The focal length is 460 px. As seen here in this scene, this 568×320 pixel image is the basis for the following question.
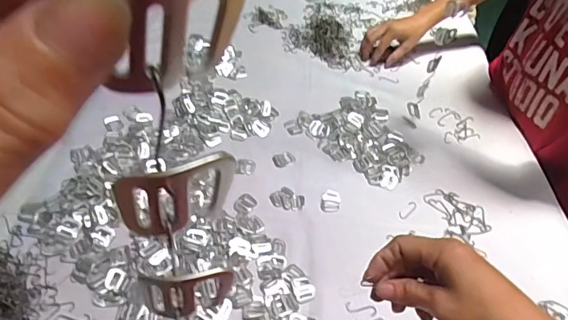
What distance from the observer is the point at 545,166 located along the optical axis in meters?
0.78

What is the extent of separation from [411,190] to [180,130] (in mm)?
384

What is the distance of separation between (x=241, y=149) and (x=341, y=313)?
31.0 cm

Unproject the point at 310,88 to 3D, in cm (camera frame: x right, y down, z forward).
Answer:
(5.0, -13.6, 88.0)

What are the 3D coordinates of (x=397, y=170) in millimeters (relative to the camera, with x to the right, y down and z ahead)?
(180, 16, 730)

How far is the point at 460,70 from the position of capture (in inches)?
36.19

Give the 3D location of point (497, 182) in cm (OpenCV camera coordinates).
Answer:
(34.6, 3.6, 74.6)

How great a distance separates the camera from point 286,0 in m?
1.13

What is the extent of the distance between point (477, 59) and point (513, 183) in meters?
0.34

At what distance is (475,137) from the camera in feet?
2.67

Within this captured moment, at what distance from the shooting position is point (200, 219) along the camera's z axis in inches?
24.83

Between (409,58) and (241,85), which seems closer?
(241,85)

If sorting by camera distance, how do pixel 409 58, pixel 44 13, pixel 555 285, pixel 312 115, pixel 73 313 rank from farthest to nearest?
pixel 409 58 → pixel 312 115 → pixel 555 285 → pixel 73 313 → pixel 44 13

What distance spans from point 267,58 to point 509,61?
45.7 centimetres

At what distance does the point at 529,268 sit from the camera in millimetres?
625

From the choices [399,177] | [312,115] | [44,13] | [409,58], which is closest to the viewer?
[44,13]

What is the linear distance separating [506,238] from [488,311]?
1.329 ft

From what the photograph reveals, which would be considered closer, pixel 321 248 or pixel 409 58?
pixel 321 248

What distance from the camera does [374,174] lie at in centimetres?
72.8

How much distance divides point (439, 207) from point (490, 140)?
0.667 ft

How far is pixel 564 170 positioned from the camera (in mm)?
757

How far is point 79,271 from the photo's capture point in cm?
57.2
